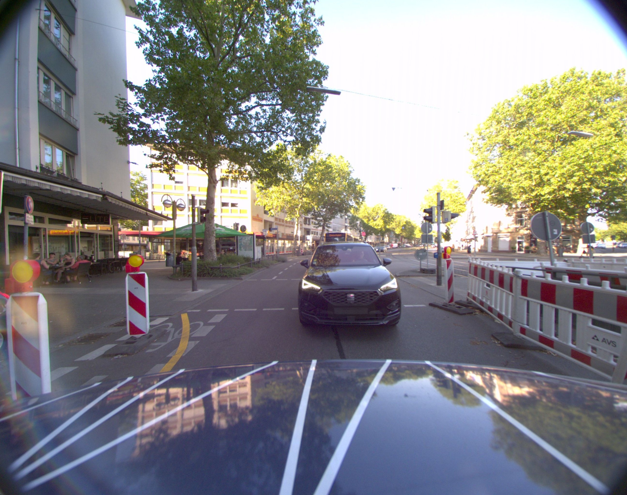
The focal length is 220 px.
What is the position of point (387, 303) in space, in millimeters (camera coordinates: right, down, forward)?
(1157, 850, 3503)

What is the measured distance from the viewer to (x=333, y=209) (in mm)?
43923

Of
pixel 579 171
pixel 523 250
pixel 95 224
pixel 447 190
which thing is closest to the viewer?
pixel 95 224

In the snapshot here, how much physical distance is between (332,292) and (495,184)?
35348 millimetres

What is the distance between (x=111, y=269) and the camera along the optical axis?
12624 mm

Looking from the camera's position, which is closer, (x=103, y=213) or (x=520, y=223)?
(x=103, y=213)

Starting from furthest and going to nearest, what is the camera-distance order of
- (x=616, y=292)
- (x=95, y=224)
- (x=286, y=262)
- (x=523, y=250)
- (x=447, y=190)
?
(x=447, y=190)
(x=523, y=250)
(x=286, y=262)
(x=95, y=224)
(x=616, y=292)

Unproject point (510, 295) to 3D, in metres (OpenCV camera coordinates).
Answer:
(3.03, 0.70, 3.41)

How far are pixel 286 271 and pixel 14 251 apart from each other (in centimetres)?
1145

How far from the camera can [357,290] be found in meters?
3.62

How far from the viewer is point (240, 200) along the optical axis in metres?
31.8

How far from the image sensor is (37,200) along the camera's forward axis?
29.1 feet

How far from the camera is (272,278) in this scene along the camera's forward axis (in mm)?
11415

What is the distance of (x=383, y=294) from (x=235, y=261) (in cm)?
1038

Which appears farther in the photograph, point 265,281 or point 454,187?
point 454,187

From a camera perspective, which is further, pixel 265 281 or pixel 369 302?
pixel 265 281

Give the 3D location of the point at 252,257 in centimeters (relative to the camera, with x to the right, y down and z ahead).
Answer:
(-472, 55, 1659)

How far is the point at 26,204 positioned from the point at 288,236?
36173 millimetres

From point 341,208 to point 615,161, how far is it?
126 feet

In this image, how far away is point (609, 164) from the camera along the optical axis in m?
19.9

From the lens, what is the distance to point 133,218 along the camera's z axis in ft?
49.6

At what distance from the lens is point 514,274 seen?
5234 millimetres

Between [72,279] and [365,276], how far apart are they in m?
12.2
